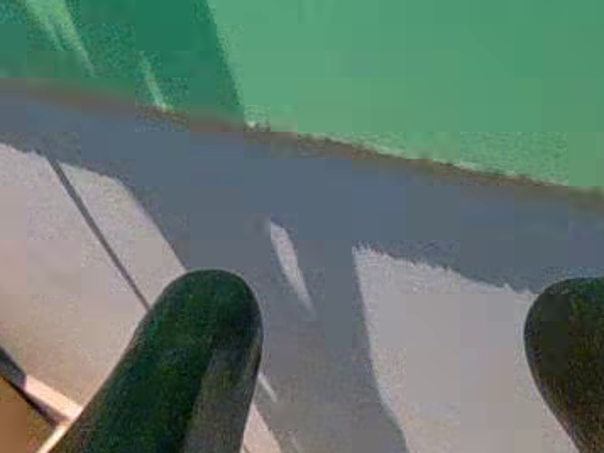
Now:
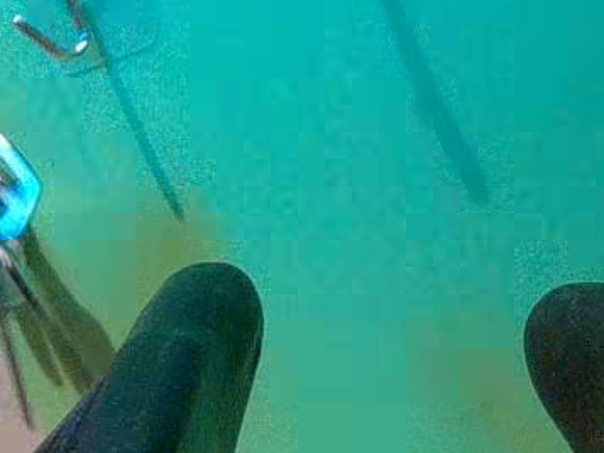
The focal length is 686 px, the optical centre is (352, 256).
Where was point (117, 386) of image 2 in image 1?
on the gripper
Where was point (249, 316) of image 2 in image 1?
on the gripper
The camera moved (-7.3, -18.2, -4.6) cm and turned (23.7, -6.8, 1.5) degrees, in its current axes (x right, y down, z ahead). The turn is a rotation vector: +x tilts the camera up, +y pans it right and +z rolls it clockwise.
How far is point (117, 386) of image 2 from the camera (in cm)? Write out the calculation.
Match in image 1: it moves with the camera, so can't triangulate
Depth ≈ 7.0 cm
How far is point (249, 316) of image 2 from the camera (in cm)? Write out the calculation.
Match in image 1: it moves with the camera, so can't triangulate
Depth ≈ 9.8 cm
